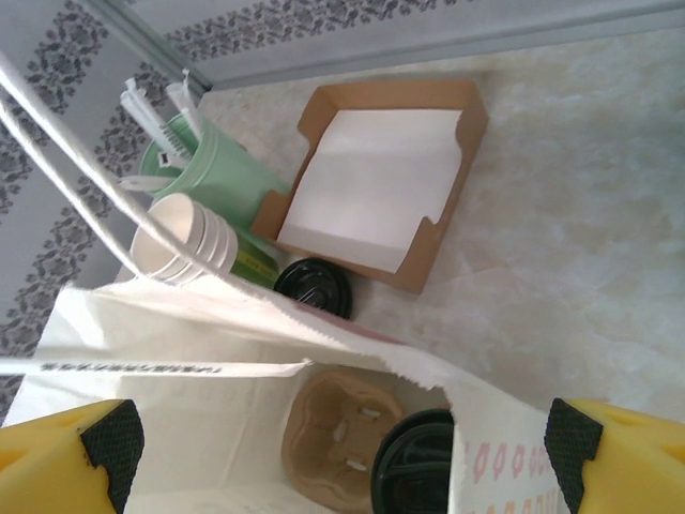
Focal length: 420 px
Q: Suppose I flip the picture like a mirror. Where does the mint-green mug at x=214, y=171 land relative to the black lid at x=417, y=467: left or right?
A: right
Q: If the image is read out row by row starting from the top, is the mint-green mug at x=214, y=171 reached before the black lid at x=417, y=467?
A: yes
Q: If this photo were rotated 90 degrees clockwise, would the mint-green mug at x=214, y=171 end up above or below the black lid at x=417, y=467?
A: above
Q: Ranking the objects by how close they appear to the image's bottom edge, closest first, does the brown cardboard carrier at x=343, y=424 rank above the mint-green mug at x=214, y=171?
A: yes
